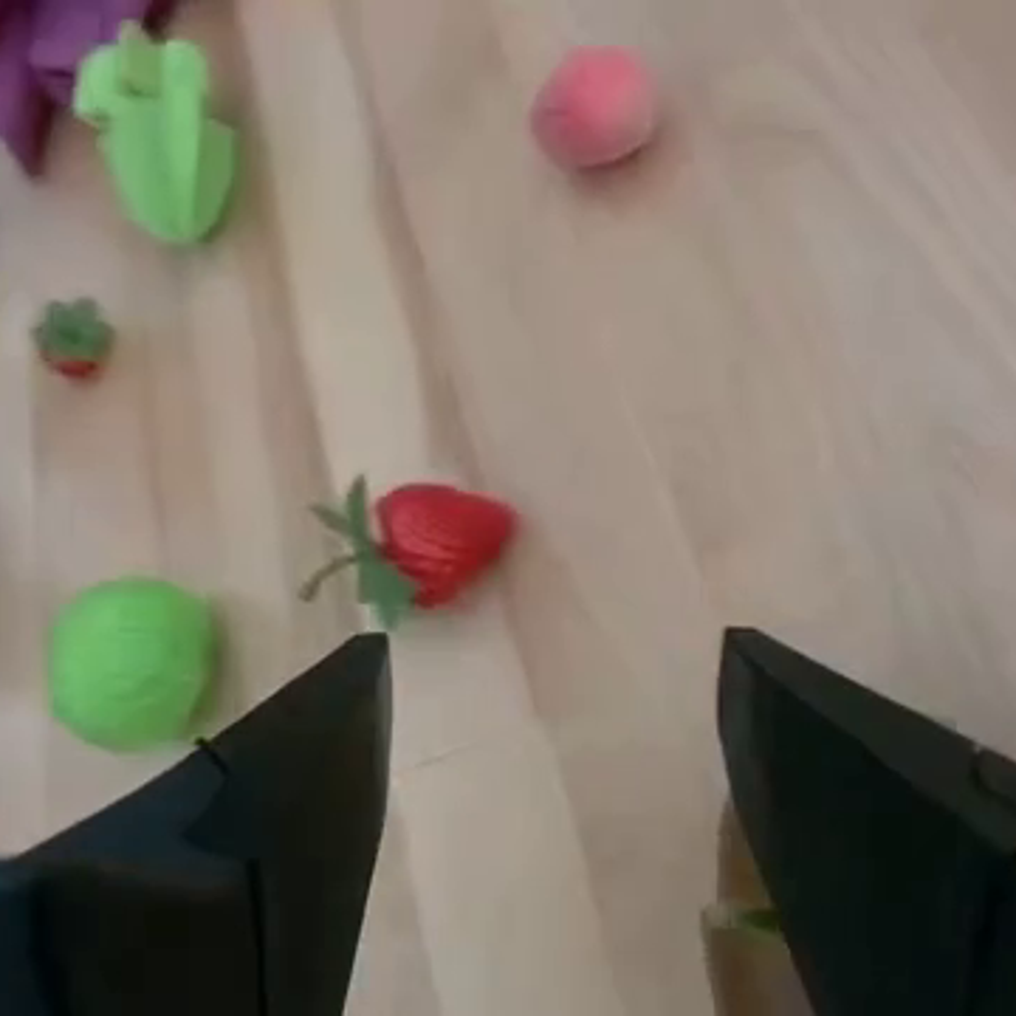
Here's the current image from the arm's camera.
Q1. If the camera were level and pointing due north, would the green ball @ column 131, row 653 be toward the west or east?
A1. West.

Q2. If a person looks straight into the lens, is the green ball @ column 131, row 653 on their right side relative to the red toy strawberry @ column 444, row 526?
A2. Yes.

